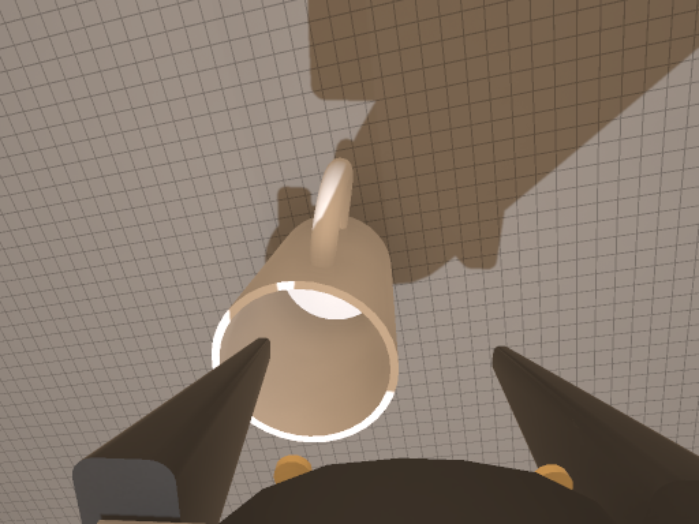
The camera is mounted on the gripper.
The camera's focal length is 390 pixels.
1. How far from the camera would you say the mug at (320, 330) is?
Approximately 9.0 inches.
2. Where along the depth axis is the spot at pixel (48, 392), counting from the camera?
Approximately 11.3 inches.
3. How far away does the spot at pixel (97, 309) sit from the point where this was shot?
Approximately 10.2 inches.
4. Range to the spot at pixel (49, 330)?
Approximately 10.6 inches.
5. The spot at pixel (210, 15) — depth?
Approximately 7.7 inches.
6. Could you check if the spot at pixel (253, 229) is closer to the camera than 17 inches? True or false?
True.
